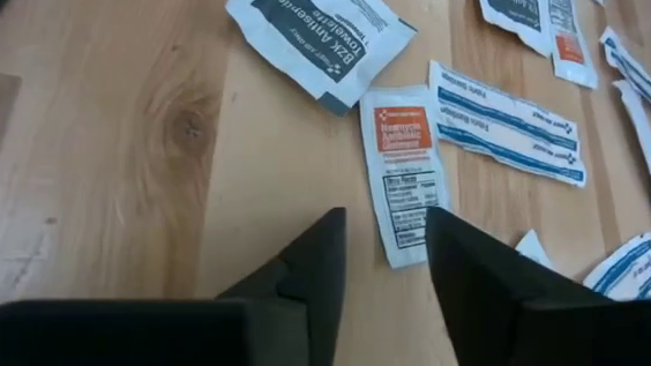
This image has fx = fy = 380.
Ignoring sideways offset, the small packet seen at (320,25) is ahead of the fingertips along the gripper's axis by 36 mm.
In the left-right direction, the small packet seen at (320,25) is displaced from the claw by 22 mm left.
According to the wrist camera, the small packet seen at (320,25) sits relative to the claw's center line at 55 mm up.
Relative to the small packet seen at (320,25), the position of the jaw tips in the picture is lower.
